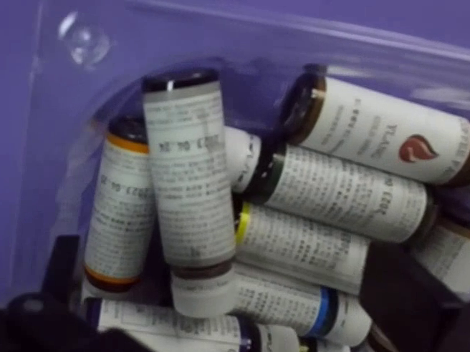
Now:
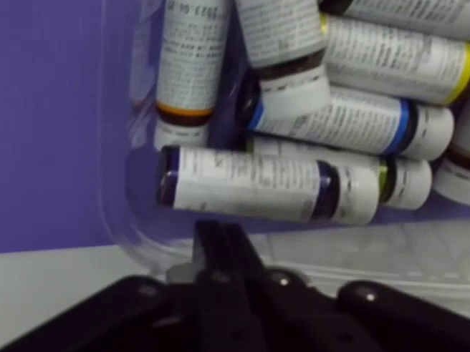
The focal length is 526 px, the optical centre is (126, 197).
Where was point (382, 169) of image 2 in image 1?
[302, 348]
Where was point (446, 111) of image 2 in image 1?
[365, 302]
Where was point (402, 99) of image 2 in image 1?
[323, 287]
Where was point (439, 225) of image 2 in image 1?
out of view
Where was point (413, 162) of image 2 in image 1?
[334, 346]
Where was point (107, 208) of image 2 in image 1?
hidden
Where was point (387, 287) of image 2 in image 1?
on the gripper
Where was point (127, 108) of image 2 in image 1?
hidden
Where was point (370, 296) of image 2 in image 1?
on the gripper
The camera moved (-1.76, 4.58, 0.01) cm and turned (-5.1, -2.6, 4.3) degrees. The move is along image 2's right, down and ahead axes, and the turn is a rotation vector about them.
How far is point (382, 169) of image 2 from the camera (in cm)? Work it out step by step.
Match in image 1: (302, 348)
Lens distortion: small
Corrected for the turn = (302, 348) rotated by (5.1, 2.6, -4.3) degrees = (334, 286)
Shift in y = 286 - 169 = 117 px
Pixels from centre = 286 - 197 = 89 px
Depth = (focal length * move down - pixels from centre * move ahead) / shift = (526 * 4.58 - 89 * 0.01) / 117 = (2409.08 - 0.89) / 117 = 2408.19 / 117 = 20.6 cm
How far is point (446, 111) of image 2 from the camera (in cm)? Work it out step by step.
Match in image 1: (365, 302)
Lens distortion: small
Corrected for the turn = (365, 302) rotated by (5.1, 2.6, -4.3) degrees = (397, 237)
Shift in y = 237 - 111 = 126 px
Pixels from centre = 237 - 197 = 40 px
Depth = (focal length * move down - pixels from centre * move ahead) / shift = (526 * 4.58 - 40 * 0.01) / 126 = (2409.08 - 0.4) / 126 = 2408.68 / 126 = 19.1 cm
